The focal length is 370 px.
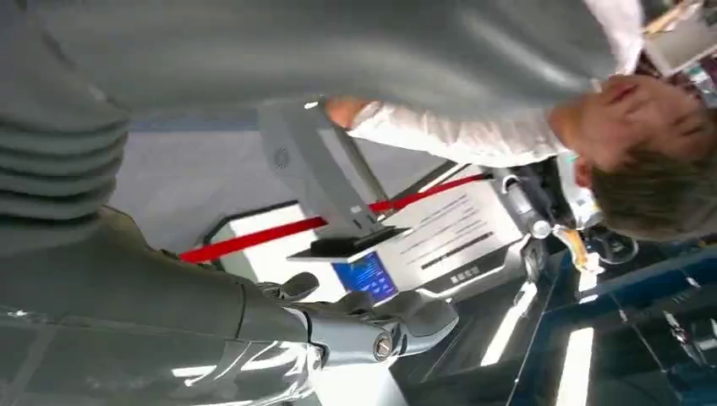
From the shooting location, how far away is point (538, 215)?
1692 millimetres

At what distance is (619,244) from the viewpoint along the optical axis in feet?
5.350
